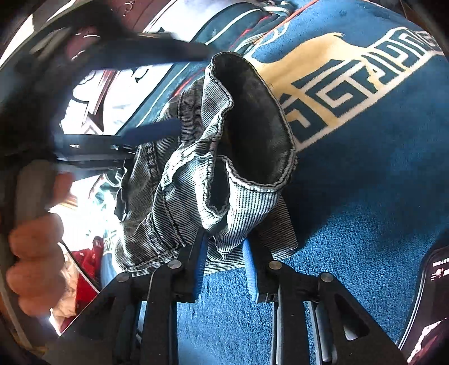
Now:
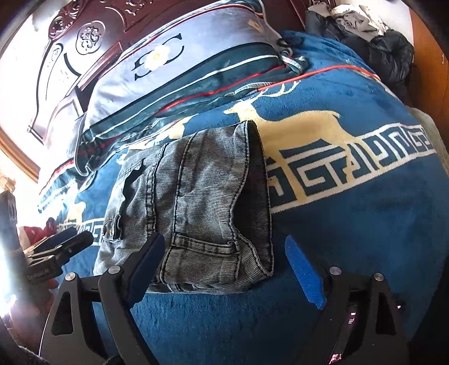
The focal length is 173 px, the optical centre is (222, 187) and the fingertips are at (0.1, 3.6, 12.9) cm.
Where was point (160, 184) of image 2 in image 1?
[161, 140]
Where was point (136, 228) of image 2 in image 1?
[141, 195]
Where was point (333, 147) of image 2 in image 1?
[348, 62]
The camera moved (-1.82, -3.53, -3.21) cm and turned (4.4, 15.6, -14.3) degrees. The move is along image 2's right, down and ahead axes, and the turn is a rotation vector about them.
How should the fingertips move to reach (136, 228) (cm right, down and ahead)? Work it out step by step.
Same point in image 1: (141, 195)
Lens distortion: too large to triangulate
Depth by eye ≈ 16.9 cm
Right of the camera ≈ -9.5 cm
Down from the camera ≈ 4.5 cm
Offset = (right, down, depth) − fingertips = (-9.5, 4.5, 16.9) − (0.1, 3.6, 12.9) = (-9.6, 0.9, 4.0) cm
Between the fingers? no
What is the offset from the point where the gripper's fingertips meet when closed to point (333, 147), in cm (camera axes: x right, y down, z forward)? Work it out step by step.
Same point in image 1: (348, 62)
Lens distortion: too large to triangulate
Depth by eye ≈ 17.4 cm
Right of the camera ≈ 13.4 cm
Down from the camera ≈ -4.8 cm
Offset = (right, down, depth) − fingertips = (13.4, -4.8, 17.4) − (0.1, 3.6, 12.9) = (13.3, -8.4, 4.5) cm
Between the fingers? no
